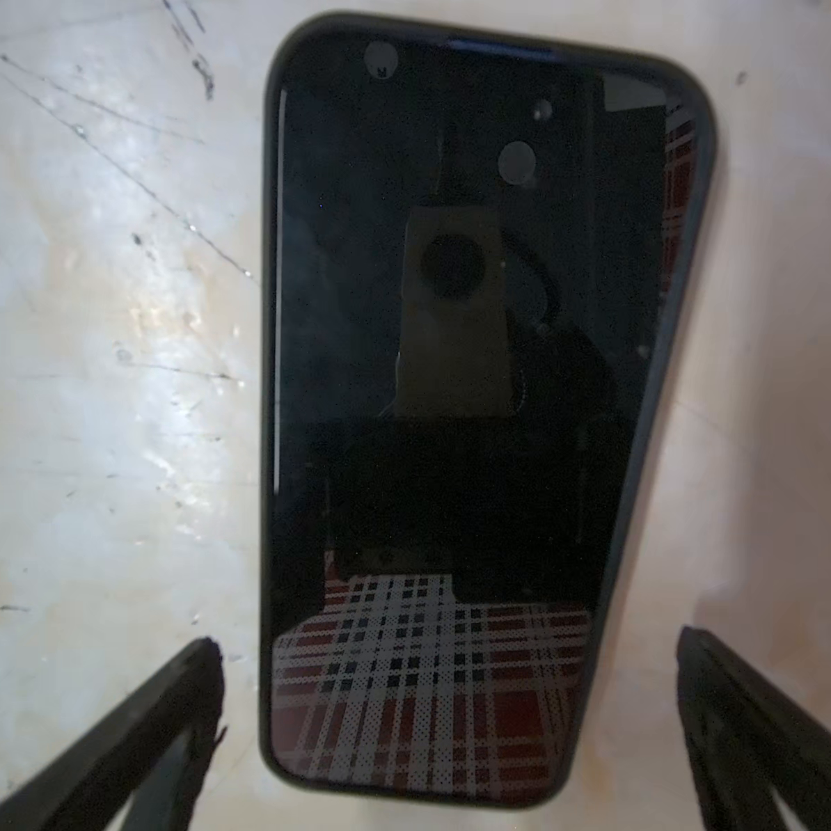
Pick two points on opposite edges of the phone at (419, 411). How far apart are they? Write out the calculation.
Physical span ≈ 8.1 cm
Endpoints: (263, 392), (648, 439)
Span in pixels = √((648 - 263)² + (439 - 392)²) = 388 px
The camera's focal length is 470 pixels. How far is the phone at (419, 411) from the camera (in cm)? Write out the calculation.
Distance = focal length × physical span / span in pixels = 470 × 8.1 / 388 = 9.8 cm
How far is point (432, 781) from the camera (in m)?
0.12
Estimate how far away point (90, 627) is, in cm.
11.1
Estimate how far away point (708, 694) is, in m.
0.09
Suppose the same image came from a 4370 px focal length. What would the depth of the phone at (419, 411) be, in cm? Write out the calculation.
Distance = focal length × physical span / span in pixels = 4370 × 8.1 / 388 = 91.2 cm
